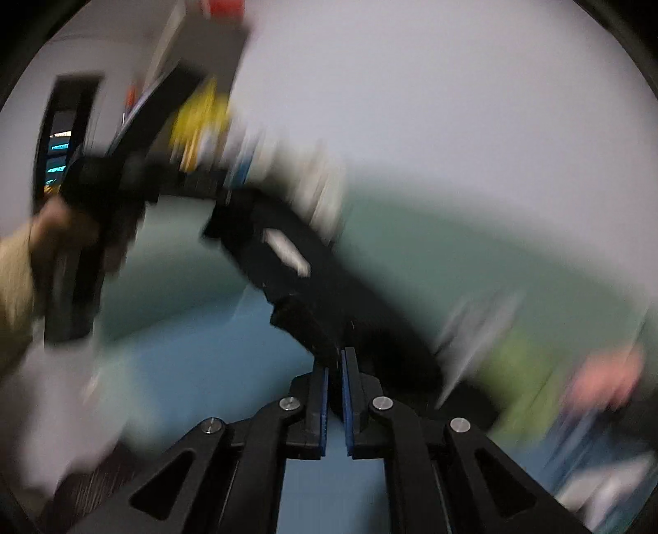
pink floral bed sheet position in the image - not in this picture
